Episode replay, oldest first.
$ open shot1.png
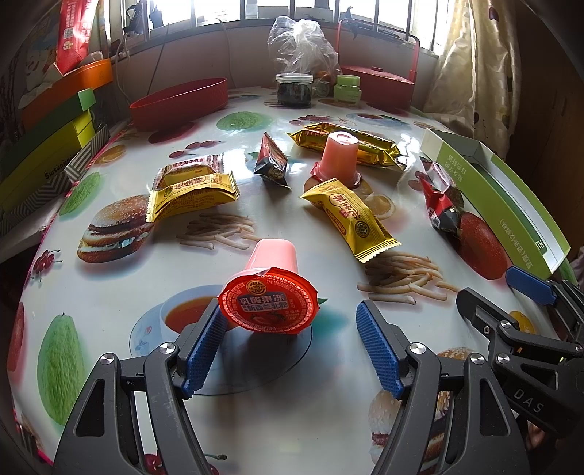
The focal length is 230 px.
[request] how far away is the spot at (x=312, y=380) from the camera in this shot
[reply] The distance from the camera to the spot at (x=312, y=380) is 10.0 cm.
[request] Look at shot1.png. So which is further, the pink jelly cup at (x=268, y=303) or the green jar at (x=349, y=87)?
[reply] Between the pink jelly cup at (x=268, y=303) and the green jar at (x=349, y=87), the greater distance from the camera belongs to the green jar.
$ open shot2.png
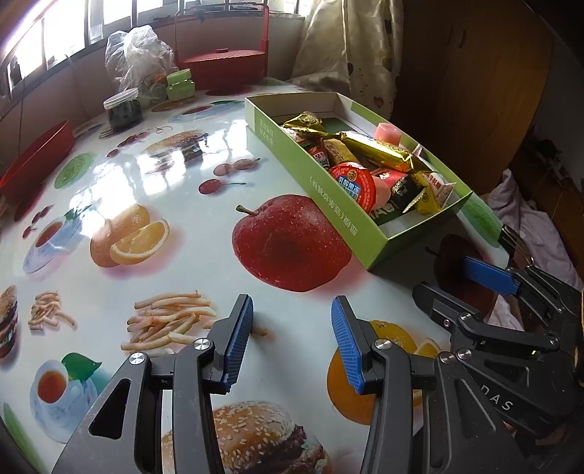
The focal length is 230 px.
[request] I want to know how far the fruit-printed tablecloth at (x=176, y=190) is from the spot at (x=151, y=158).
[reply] Measured point to point, the fruit-printed tablecloth at (x=176, y=190) and the spot at (x=151, y=158) are 8.1 cm apart.
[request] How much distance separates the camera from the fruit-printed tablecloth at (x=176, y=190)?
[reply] The camera is separated from the fruit-printed tablecloth at (x=176, y=190) by 18.1 cm.
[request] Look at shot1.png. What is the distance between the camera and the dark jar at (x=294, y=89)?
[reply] From where the picture was taken, the dark jar at (x=294, y=89) is about 34.5 cm away.
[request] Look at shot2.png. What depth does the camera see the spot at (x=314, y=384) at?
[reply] The distance from the camera to the spot at (x=314, y=384) comes out to 10.5 cm.
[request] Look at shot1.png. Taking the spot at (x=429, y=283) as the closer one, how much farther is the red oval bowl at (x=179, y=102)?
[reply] The distance from the camera to the red oval bowl at (x=179, y=102) exceeds that to the spot at (x=429, y=283) by 15.7 cm.
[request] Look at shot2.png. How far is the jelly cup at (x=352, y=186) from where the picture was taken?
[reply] The camera sees the jelly cup at (x=352, y=186) at a depth of 15.1 cm.
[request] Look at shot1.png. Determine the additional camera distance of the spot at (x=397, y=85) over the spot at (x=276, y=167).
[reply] The offset in depth of the spot at (x=397, y=85) relative to the spot at (x=276, y=167) is 21.0 cm.
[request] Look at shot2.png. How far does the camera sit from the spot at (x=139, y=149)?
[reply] The depth of the spot at (x=139, y=149) is 22.4 cm.
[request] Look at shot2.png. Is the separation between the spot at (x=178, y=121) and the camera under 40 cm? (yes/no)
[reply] yes
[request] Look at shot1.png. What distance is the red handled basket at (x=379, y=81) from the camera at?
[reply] The camera depth at the red handled basket at (x=379, y=81) is 38.5 cm.
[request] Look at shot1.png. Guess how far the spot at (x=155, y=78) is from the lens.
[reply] The spot at (x=155, y=78) sits 41.9 cm from the camera.
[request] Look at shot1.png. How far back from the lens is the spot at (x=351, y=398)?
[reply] The spot at (x=351, y=398) lies at roughly 9.3 cm from the camera.
